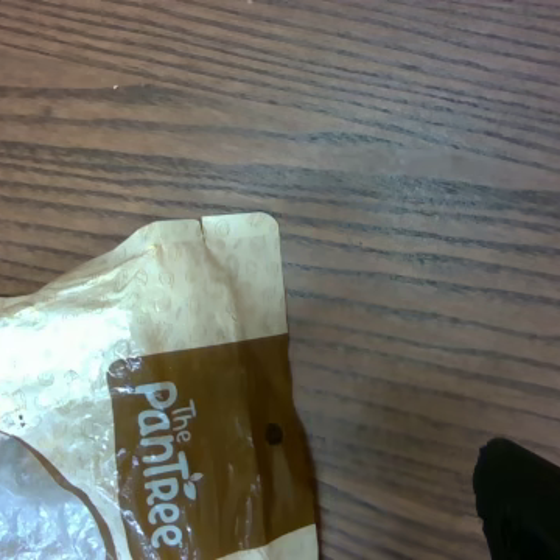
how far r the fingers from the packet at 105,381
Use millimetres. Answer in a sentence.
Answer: Distance is 76 millimetres.
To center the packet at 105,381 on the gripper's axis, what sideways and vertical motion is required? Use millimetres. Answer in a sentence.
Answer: Move the gripper 41 millimetres to the left and 25 millimetres down.
